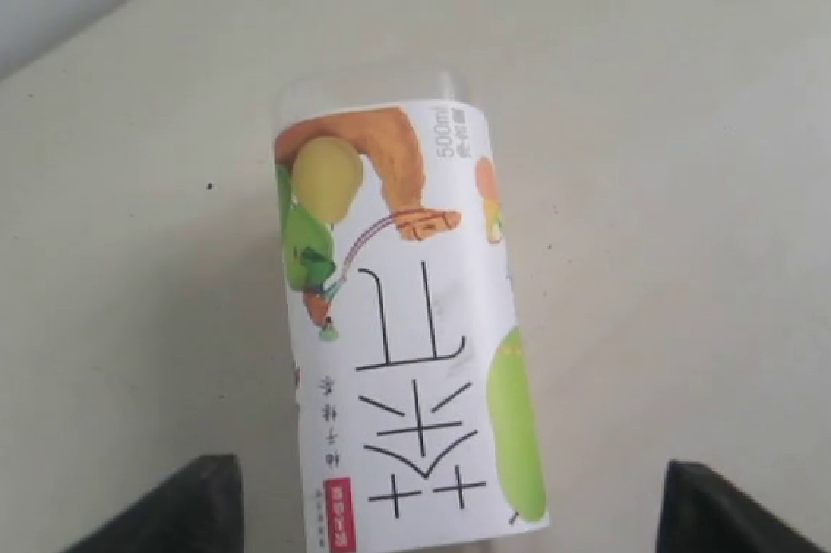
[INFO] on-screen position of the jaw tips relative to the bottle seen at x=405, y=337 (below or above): below
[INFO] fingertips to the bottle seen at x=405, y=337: 6 cm
